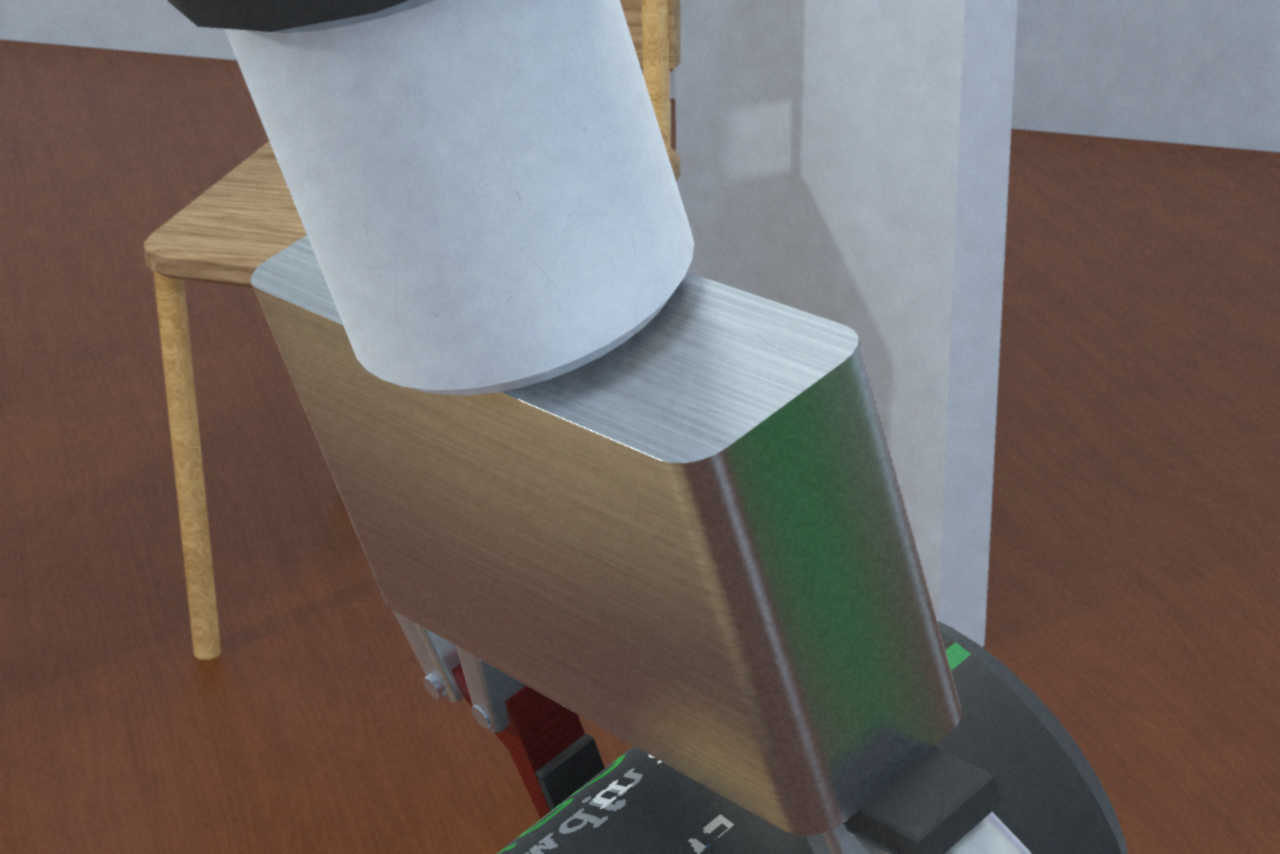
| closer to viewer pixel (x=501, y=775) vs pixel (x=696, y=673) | Pixel (x=696, y=673). |
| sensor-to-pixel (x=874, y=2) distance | 2.56 m. |
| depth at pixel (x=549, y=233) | 0.34 m. |
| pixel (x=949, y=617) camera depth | 2.65 m. |
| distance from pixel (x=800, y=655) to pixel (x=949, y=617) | 2.33 m. |
